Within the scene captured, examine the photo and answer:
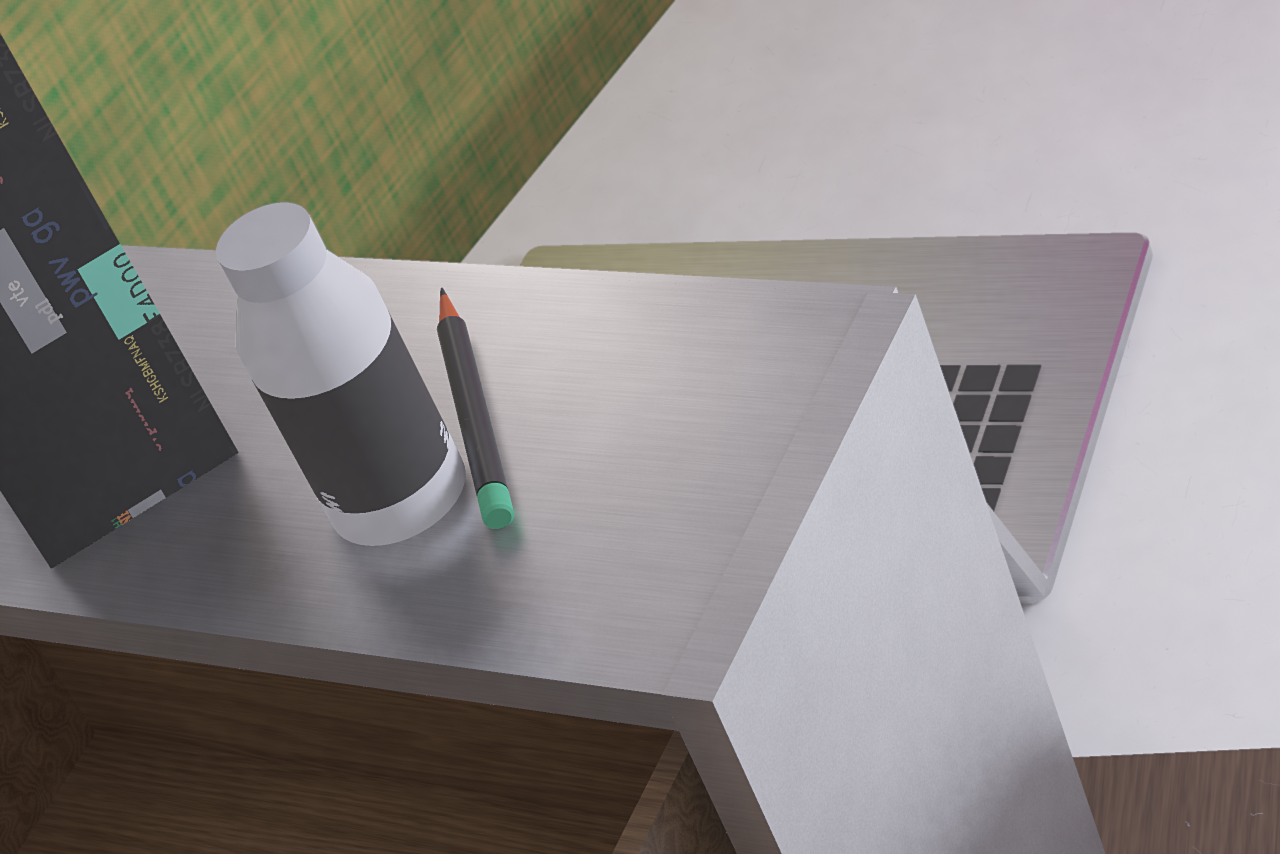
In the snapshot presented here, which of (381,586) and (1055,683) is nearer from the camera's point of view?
(381,586)

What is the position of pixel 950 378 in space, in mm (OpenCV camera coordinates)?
(140, -22, 1317)

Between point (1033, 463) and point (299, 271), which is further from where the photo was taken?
point (1033, 463)

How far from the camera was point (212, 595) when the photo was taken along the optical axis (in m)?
0.930

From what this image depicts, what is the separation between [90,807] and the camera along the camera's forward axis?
107.8 cm

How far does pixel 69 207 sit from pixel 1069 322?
0.558 metres

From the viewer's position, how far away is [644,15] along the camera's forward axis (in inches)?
72.52

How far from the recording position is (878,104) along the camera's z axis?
1.503m

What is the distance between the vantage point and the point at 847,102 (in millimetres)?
1513

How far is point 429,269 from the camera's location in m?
1.018

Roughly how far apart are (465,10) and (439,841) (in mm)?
791

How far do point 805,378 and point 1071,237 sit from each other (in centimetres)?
47.7

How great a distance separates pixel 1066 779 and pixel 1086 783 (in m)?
0.074

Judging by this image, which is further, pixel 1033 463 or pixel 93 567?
pixel 1033 463

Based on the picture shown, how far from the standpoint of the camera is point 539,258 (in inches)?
58.25

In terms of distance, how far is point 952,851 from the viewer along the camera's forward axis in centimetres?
98.4

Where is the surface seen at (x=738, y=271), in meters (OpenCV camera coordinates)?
(0.048, -0.075, 1.421)
